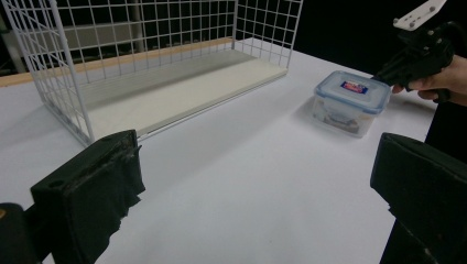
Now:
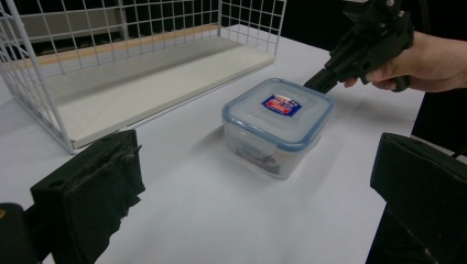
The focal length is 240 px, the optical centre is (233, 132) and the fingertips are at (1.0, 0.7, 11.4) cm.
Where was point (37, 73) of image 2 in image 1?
[73, 80]
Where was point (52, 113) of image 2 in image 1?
[82, 119]
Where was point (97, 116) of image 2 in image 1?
[120, 122]
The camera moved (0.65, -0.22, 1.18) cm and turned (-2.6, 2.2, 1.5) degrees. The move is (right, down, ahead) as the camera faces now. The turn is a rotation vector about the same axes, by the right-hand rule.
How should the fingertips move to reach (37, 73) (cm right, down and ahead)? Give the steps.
Same point in image 1: (73, 80)
Lens distortion: small
Corrected for the turn = (73, 80) rotated by (2.6, -2.2, -1.5) degrees = (56, 71)
Parallax in x = 56 - 37 = 19 px
Pixels from centre = 56 - 233 = -177 px
Depth = (focal length * move right - pixels from centre * move ahead) / parallax = (240 * 0.65 - (-177) * 1.18) / 19 = (156 - (-208.86)) / 19 = 364.86 / 19 = 19.2 cm
Right of the camera: about -15.9 cm
Down from the camera: about -4.8 cm
From the fingertips = (right, down, depth) - fingertips = (-15.9, -4.8, 19.2) - (1.0, 0.7, 11.4) = (-16.9, -5.5, 7.8) cm
Between the fingers? no
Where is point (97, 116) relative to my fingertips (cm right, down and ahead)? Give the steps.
Same point in image 1: (120, 122)
Lens distortion: small
Corrected for the turn = (120, 122) rotated by (2.6, -2.2, -1.5) degrees = (108, 114)
Parallax in x = 108 - 97 = 11 px
Pixels from centre = 108 - 233 = -125 px
Depth = (focal length * move right - pixels from centre * move ahead) / parallax = (240 * 0.65 - (-125) * 1.18) / 11 = (156 - (-147.5)) / 11 = 303.5 / 11 = 27.6 cm
Right of the camera: about -15.8 cm
Down from the camera: about -1.9 cm
From the fingertips = (right, down, depth) - fingertips = (-15.8, -1.9, 27.6) - (1.0, 0.7, 11.4) = (-16.8, -2.6, 16.2) cm
Between the fingers? no
